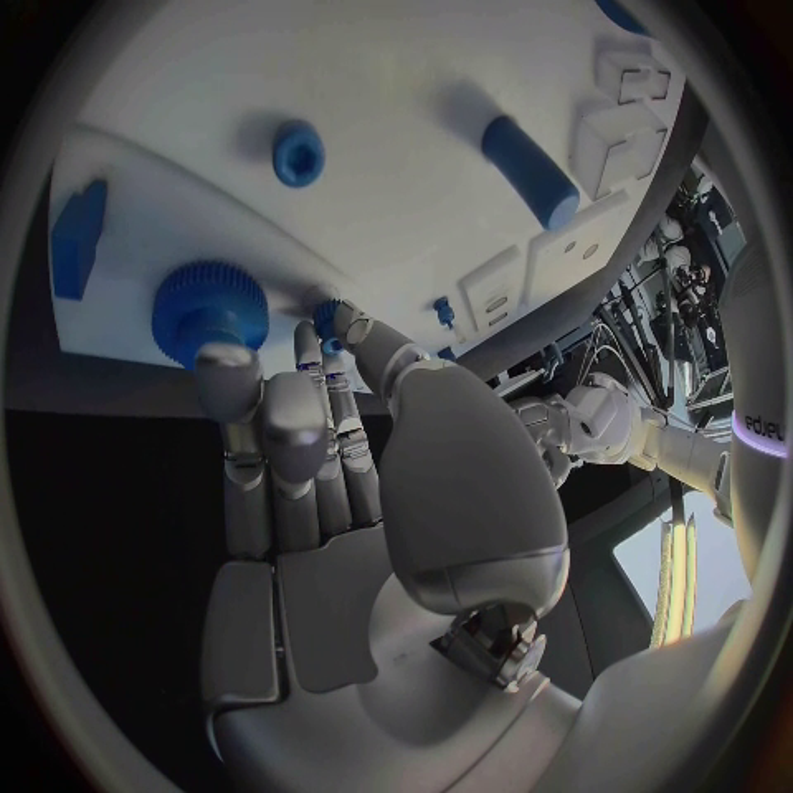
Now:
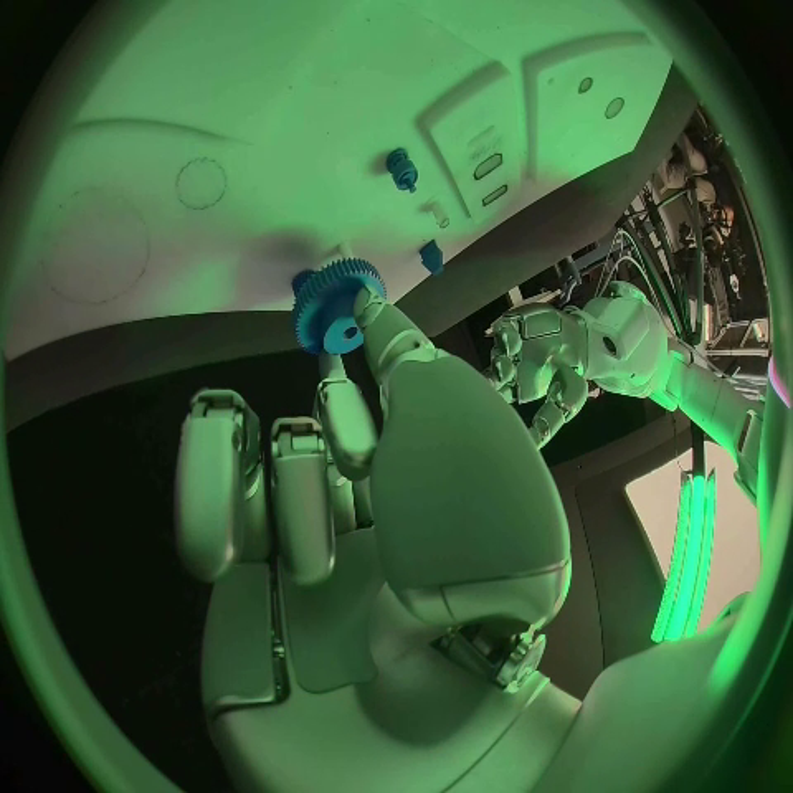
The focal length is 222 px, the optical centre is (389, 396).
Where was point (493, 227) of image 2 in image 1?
[493, 334]
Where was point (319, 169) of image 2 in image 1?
[395, 306]
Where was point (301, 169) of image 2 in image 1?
[385, 305]
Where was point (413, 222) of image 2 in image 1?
[439, 335]
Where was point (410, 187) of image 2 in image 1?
[448, 324]
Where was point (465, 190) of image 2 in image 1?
[478, 319]
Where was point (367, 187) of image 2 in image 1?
[418, 317]
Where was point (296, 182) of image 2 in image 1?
[378, 312]
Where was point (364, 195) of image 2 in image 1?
[414, 322]
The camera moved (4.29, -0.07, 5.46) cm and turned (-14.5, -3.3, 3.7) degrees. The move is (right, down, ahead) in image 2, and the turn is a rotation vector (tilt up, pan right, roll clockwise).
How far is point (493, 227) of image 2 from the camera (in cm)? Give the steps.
In image 1: (493, 334)
Lens distortion: too large to triangulate
Depth by eye ≈ 20.8 cm
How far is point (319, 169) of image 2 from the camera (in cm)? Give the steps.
In image 1: (395, 306)
Lens distortion: too large to triangulate
Depth by eye ≈ 8.6 cm
